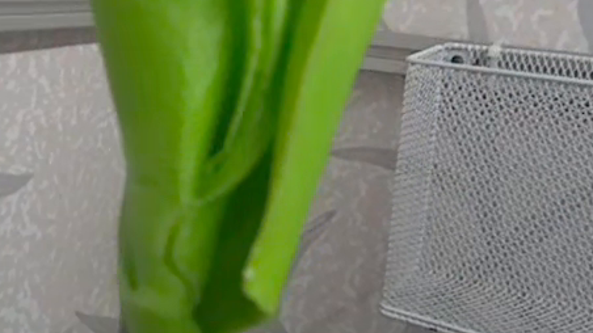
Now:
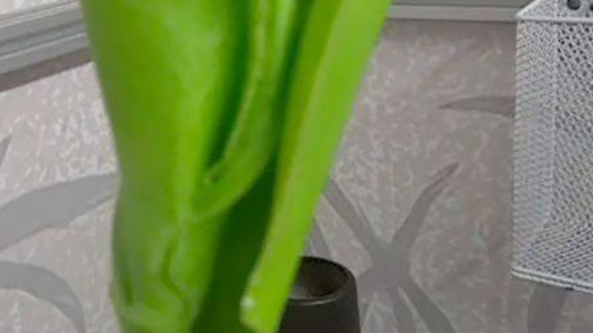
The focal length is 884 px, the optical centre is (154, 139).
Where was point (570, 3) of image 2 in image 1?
[454, 59]
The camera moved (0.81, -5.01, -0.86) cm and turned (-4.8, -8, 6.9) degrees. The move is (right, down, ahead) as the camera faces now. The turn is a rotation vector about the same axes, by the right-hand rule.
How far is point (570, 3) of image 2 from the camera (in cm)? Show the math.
Same point in image 1: (454, 59)
Lens distortion: small, but non-square pixels can throw off triangulation
Estimated depth ≈ 62.6 cm
